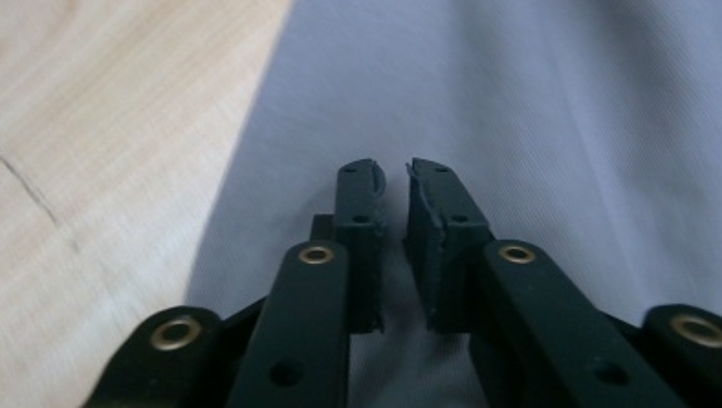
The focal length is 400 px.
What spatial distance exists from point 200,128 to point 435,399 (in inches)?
4.03

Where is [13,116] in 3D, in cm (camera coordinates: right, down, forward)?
(-11.2, -2.8, 12.9)

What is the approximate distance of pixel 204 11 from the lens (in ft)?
0.45

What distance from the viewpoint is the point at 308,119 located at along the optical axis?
125mm

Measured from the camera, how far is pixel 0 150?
0.413ft

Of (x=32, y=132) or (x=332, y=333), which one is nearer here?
(x=332, y=333)

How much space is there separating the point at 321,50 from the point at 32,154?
9.7 centimetres

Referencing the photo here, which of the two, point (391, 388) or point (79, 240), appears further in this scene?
point (79, 240)

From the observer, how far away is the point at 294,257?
7.3 centimetres

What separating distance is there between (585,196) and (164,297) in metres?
0.12

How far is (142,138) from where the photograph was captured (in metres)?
0.12

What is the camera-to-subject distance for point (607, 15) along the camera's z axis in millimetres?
126

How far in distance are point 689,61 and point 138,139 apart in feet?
0.56

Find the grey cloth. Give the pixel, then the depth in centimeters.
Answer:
[570,105], 12.1 centimeters

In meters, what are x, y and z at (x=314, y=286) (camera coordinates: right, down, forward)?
(-0.008, 0.014, 0.066)

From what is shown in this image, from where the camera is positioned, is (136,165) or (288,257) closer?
(288,257)

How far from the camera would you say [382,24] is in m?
0.13

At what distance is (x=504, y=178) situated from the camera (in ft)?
0.34
